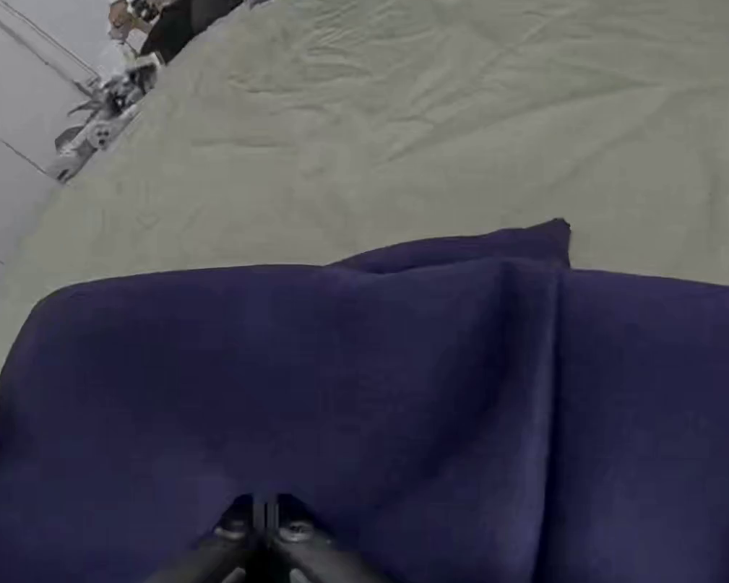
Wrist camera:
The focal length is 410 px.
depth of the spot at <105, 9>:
66 inches.
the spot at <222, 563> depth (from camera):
3 inches.
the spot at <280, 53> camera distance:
16 inches.
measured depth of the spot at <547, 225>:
5 inches.
